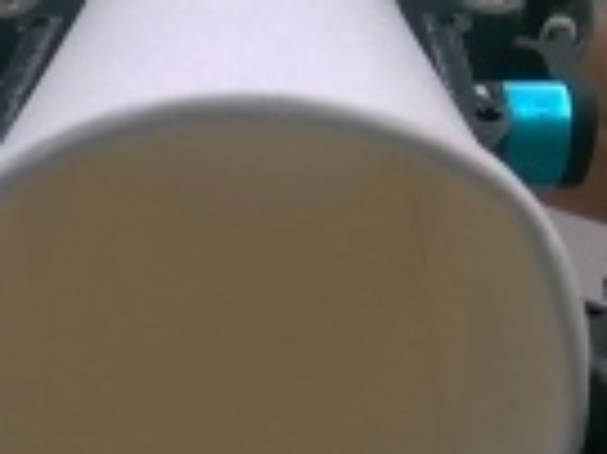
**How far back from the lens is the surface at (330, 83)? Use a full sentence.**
Looking through the camera, the surface at (330, 83) is about 7.4 centimeters away.

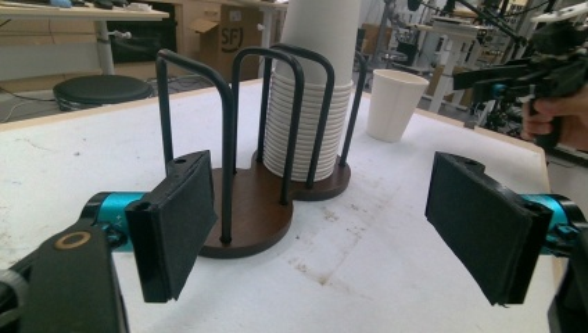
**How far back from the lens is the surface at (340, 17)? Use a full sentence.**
Looking through the camera, the surface at (340, 17) is about 23.2 centimeters away.

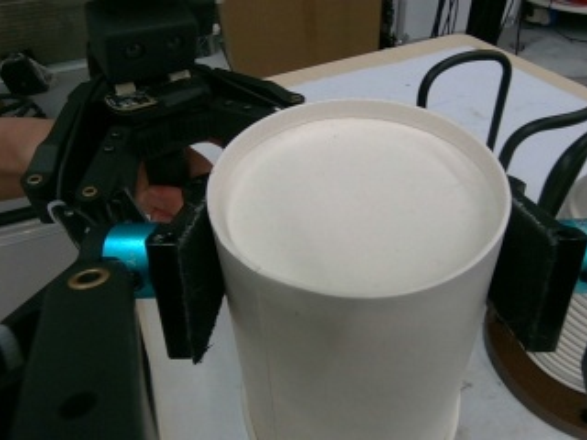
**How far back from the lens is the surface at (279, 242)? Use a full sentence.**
Looking through the camera, the surface at (279, 242) is about 8.1 centimeters away.

